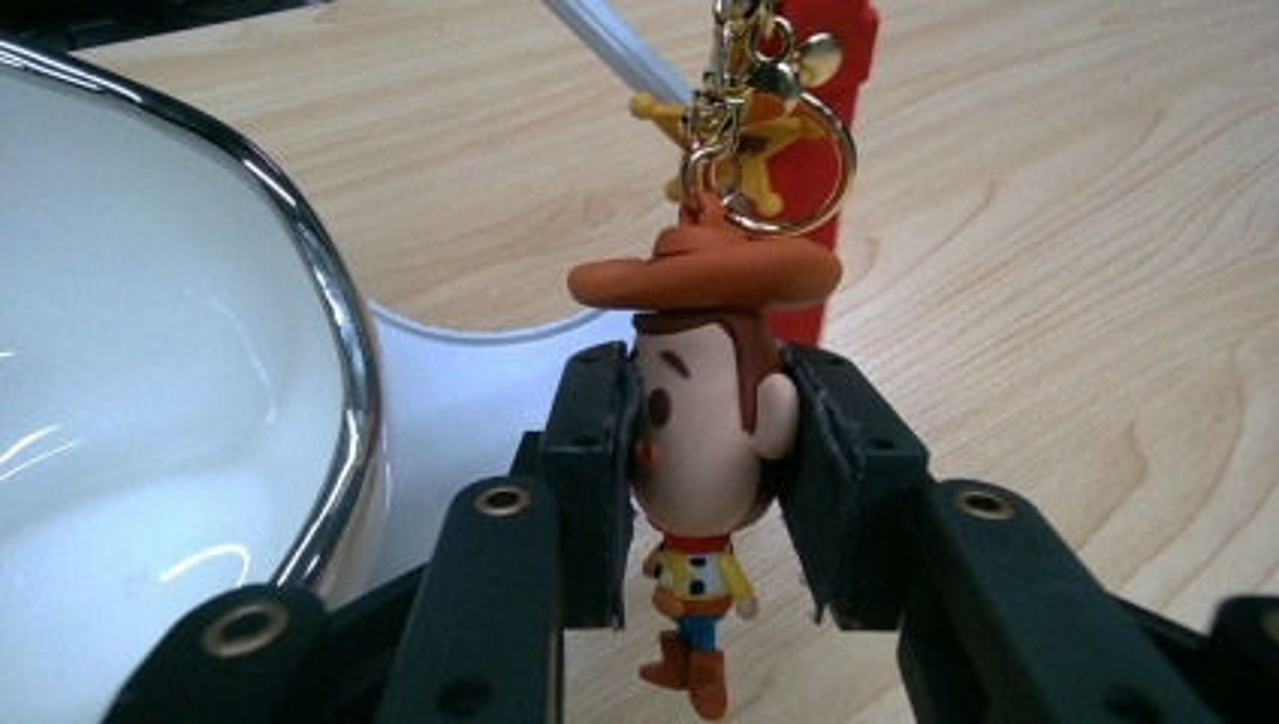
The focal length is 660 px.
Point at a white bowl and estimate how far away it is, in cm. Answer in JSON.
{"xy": [194, 417], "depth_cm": 14.2}
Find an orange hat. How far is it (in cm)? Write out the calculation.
Pixel: (716, 266)
Opposite edges: (704, 194), (704, 306)
Size in the image = 306 − 194 = 112 px
Physical size ≈ 1.6 cm
Depth = focal length × physical size ÷ size in the image = 660 × 1.6 ÷ 112 = 9.4 cm
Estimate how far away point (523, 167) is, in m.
0.24
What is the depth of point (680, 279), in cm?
9.0
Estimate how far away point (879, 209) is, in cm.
24.1
